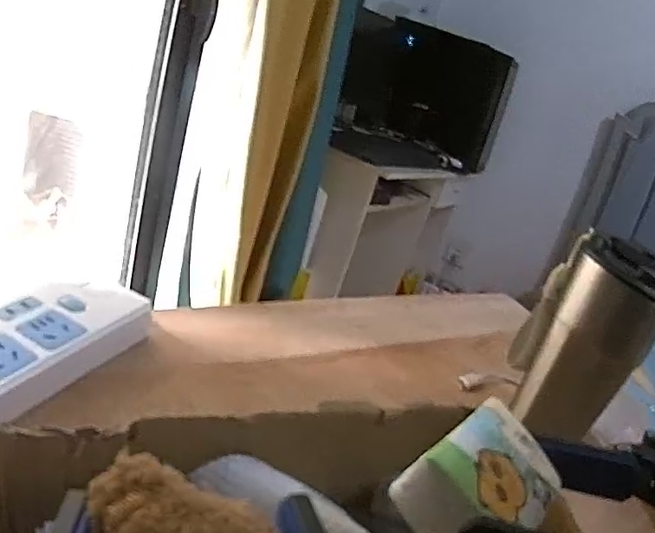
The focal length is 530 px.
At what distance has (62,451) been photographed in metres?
0.170

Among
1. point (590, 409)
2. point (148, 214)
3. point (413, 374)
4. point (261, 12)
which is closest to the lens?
point (590, 409)

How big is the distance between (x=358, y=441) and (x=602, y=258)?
227mm

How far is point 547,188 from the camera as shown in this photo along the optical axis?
79.49 inches

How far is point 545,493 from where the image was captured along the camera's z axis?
16.5 cm

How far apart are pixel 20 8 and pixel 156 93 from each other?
1.747ft

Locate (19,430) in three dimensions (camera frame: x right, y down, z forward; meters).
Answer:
(-0.109, 0.056, 0.160)

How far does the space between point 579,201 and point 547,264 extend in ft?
0.978

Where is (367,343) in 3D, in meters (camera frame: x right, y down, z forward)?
(0.035, 0.063, 0.447)

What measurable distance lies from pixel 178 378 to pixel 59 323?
0.085 metres

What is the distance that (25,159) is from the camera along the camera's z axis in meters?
1.330

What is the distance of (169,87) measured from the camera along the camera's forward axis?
3.582ft

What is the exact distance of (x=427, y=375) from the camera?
430 mm

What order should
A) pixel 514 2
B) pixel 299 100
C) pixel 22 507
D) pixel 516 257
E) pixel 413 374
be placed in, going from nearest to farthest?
pixel 22 507
pixel 413 374
pixel 299 100
pixel 514 2
pixel 516 257

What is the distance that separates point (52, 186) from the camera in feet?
4.391

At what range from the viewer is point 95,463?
17.8 cm

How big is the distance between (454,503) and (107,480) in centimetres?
9.9

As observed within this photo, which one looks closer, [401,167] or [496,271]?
[401,167]

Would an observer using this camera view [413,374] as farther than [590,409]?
Yes

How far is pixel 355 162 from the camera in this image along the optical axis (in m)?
1.237

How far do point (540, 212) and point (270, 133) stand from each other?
4.905ft

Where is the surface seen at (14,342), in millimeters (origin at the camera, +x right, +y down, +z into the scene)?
(-176, 39, 262)
